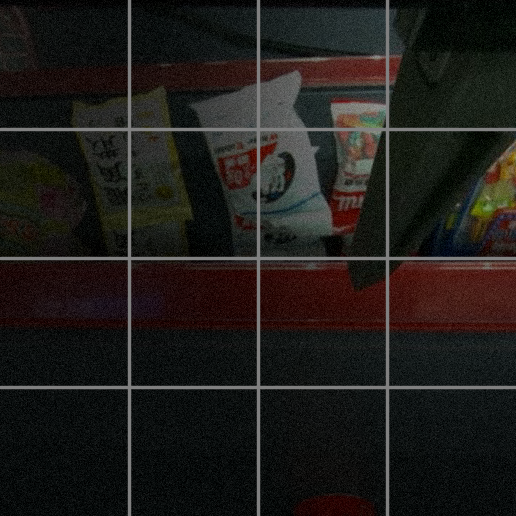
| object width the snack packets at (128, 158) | 12 centimetres |
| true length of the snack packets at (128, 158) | 18 centimetres |
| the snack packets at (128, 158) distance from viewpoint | 62 centimetres |
